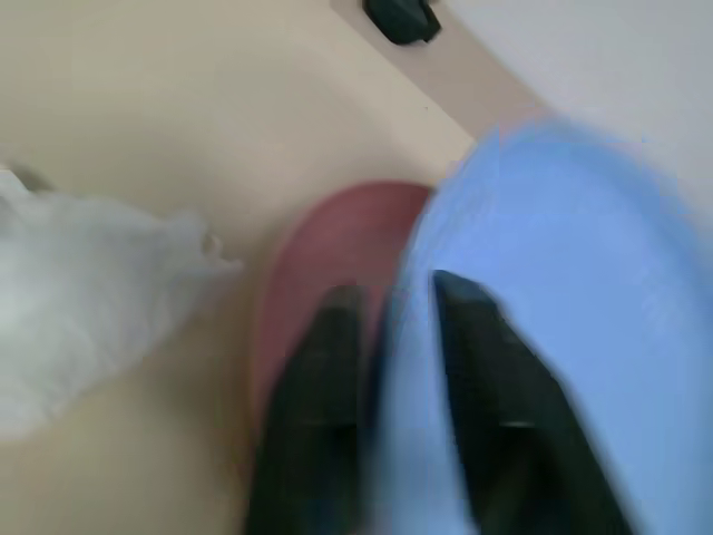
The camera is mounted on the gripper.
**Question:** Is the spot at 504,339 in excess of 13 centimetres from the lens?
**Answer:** No

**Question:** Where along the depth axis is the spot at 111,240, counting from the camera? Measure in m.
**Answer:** 0.151 metres

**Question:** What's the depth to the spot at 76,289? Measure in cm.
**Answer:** 13.6 centimetres

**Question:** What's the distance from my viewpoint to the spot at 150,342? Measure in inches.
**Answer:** 5.7 inches

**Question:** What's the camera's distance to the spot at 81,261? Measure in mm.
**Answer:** 142 millimetres

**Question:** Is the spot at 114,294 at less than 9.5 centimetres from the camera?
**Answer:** No

